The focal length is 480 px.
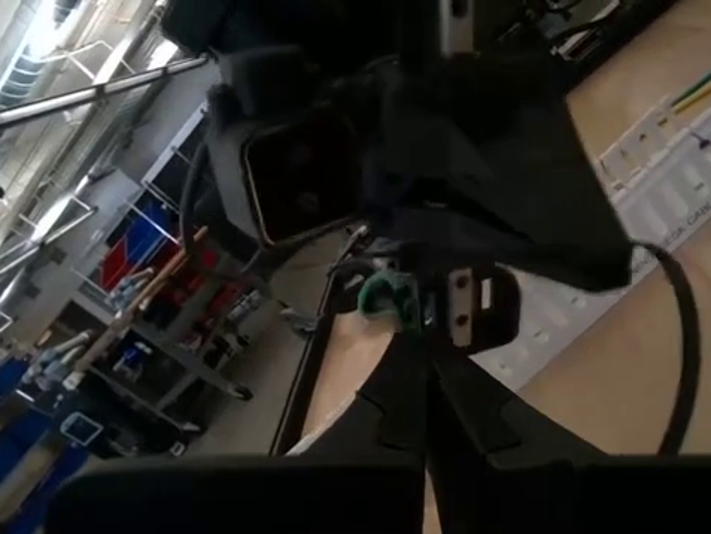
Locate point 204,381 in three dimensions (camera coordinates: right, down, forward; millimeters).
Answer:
(-1098, 839, 3604)

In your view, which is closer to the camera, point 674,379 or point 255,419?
point 674,379

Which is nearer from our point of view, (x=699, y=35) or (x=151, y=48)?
(x=699, y=35)

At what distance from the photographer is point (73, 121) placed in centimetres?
424.7

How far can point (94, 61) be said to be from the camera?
3976 mm

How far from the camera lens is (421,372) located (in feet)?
0.272

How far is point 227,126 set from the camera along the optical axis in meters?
0.177

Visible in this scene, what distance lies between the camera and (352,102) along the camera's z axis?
184 mm

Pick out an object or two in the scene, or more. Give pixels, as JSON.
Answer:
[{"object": "ziptie strip", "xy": [574, 297]}]

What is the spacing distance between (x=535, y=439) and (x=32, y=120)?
4.257m

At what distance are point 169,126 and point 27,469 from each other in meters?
2.996

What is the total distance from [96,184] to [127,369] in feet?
6.611

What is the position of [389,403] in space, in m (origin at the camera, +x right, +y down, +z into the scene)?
(0.005, 0.020, 0.070)

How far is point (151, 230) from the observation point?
177.72 inches

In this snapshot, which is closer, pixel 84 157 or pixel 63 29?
pixel 63 29

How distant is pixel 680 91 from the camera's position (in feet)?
1.149

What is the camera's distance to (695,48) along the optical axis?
377 millimetres
